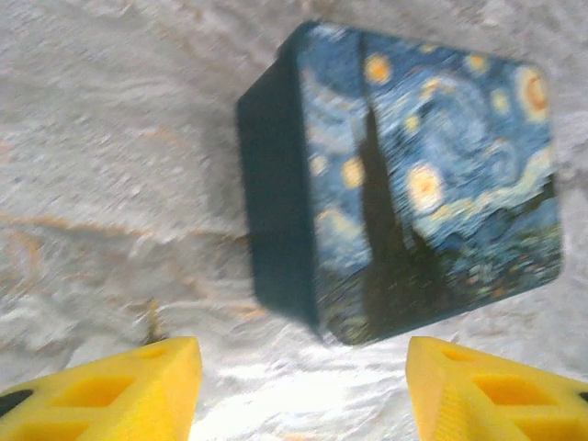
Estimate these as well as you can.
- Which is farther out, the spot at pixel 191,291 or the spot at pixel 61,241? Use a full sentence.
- Comparing the spot at pixel 61,241 and the spot at pixel 191,291, the more distant object is the spot at pixel 191,291.
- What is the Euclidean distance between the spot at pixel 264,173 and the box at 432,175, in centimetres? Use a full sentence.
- Between the spot at pixel 264,173 and the box at 432,175, the distance is 7.7 cm.
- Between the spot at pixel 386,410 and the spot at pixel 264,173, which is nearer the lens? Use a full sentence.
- Looking at the spot at pixel 264,173 and the spot at pixel 386,410, the camera sits closer to the spot at pixel 264,173.
